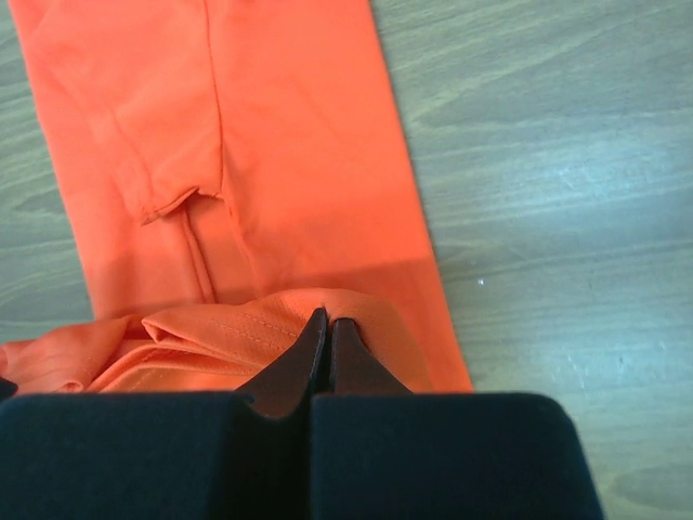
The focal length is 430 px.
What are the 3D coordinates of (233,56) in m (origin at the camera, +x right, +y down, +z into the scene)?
(-0.069, -0.123, 0.252)

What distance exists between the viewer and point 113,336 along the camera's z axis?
19.5 centimetres

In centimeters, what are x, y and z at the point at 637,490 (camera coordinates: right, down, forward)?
(15.3, 12.1, 22.3)

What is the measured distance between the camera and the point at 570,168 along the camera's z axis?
21.4 centimetres

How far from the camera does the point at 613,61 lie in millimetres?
203

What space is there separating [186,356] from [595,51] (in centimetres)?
23.3

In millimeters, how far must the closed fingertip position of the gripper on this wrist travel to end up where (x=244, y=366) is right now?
38

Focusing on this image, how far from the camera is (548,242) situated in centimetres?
22.0

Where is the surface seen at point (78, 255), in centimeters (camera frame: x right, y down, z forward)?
(-19.3, -0.5, 30.0)

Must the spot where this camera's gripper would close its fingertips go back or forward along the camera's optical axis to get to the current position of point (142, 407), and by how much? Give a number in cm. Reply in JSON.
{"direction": "back", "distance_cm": 11.5}

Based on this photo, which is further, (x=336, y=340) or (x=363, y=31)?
(x=363, y=31)

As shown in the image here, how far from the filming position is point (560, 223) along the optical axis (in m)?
0.218

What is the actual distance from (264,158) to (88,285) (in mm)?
159

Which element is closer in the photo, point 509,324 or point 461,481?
point 461,481

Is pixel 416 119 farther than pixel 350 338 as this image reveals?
Yes

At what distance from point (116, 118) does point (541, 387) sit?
0.306 meters

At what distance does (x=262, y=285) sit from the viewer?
0.250m

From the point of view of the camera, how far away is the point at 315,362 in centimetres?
9.6

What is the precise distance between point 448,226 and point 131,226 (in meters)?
0.204

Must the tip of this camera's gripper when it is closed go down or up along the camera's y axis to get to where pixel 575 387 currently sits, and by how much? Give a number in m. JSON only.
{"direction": "down", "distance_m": 0.047}

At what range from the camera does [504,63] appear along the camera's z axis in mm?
216

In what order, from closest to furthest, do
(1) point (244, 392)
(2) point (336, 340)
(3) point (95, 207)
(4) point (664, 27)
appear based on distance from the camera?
(1) point (244, 392) → (2) point (336, 340) → (4) point (664, 27) → (3) point (95, 207)

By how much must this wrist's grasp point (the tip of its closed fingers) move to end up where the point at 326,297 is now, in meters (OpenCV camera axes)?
(-0.002, -0.007, 0.006)

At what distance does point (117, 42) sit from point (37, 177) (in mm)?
114

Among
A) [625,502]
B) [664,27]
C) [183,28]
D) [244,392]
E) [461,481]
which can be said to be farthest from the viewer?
[183,28]

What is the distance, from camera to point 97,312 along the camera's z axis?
0.291 metres

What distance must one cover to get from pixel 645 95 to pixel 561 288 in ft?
0.330
